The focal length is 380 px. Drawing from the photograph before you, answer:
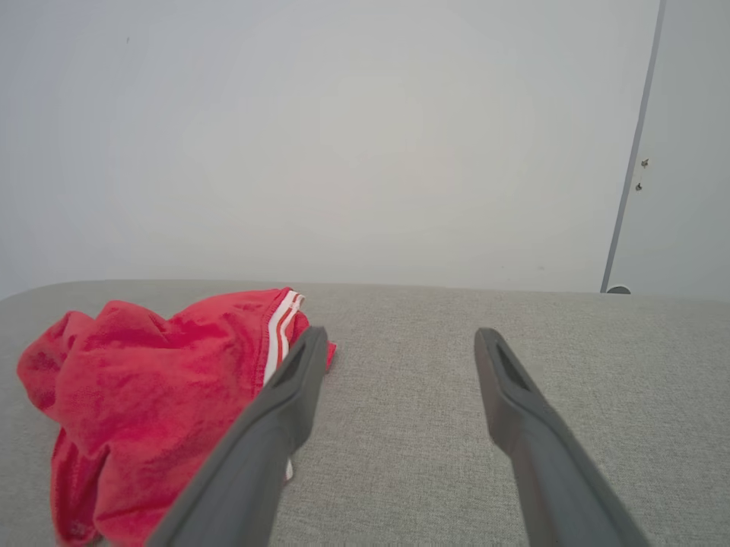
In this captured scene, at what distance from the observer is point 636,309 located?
38.4cm

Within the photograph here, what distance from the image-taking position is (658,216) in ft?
1.94

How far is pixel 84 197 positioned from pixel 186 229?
20.6 cm

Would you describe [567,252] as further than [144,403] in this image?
Yes

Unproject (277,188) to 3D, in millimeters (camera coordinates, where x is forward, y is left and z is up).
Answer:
(655, 147, 145)

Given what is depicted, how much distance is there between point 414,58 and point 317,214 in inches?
11.24

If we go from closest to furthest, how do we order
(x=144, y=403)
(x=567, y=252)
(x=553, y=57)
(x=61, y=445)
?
(x=144, y=403) → (x=61, y=445) → (x=553, y=57) → (x=567, y=252)

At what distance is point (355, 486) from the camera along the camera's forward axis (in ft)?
0.74

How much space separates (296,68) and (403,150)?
0.20 metres

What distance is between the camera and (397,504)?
0.21 metres

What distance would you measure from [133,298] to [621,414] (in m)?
0.56

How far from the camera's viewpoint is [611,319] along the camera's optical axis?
365 mm

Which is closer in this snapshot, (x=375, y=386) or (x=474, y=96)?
(x=375, y=386)

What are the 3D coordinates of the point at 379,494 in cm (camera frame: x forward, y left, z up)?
(22.0, -0.9, -13.0)

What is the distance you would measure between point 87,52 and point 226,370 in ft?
2.19

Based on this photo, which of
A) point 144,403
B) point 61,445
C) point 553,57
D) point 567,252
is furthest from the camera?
point 567,252

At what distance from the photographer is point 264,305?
308 millimetres

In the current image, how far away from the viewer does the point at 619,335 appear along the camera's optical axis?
33.8 centimetres

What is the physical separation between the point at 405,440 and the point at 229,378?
4.69 inches

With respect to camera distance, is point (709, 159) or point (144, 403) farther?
point (709, 159)

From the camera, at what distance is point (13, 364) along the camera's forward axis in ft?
1.29

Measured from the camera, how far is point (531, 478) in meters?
0.07

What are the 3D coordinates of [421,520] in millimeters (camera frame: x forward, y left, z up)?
(204, -31, -136)
